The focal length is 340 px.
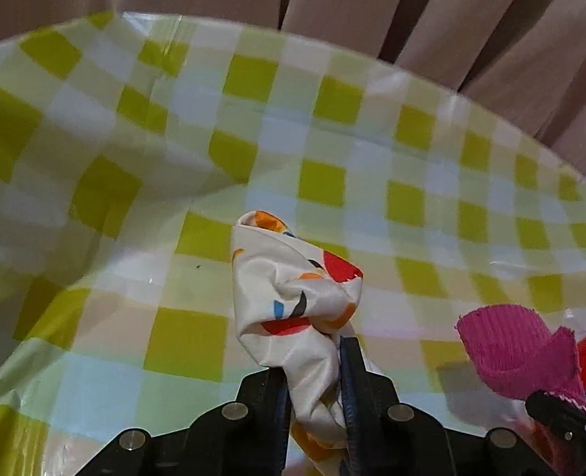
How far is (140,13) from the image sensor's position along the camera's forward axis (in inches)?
13.03

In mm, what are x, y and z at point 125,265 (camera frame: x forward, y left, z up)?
(258, 140, -21)

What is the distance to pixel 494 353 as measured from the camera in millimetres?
163

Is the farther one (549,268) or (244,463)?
(549,268)

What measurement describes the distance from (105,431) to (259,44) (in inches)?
16.23

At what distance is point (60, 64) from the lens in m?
0.206

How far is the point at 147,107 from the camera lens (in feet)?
0.967

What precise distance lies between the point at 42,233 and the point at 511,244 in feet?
1.793

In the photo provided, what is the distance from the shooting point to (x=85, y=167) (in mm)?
220

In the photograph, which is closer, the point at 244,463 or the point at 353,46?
the point at 244,463

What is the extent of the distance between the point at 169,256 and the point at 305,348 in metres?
0.219

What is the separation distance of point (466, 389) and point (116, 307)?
29.9 cm

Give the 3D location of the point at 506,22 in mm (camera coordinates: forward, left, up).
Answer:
(322, -279, 297)

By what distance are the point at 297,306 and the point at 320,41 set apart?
0.396 m

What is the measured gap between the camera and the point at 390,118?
1.345ft

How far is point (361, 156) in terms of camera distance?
412mm

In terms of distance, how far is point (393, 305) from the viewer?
0.311 meters

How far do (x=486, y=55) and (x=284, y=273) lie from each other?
46.4 centimetres

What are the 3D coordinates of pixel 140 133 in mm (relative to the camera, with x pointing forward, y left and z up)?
(265, 132, 91)

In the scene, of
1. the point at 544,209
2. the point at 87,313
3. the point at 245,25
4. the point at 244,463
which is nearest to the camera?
the point at 244,463

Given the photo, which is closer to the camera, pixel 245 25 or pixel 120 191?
pixel 120 191

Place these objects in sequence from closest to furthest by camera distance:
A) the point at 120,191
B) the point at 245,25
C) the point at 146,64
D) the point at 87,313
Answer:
the point at 87,313 → the point at 120,191 → the point at 146,64 → the point at 245,25

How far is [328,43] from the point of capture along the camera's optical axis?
0.382 metres
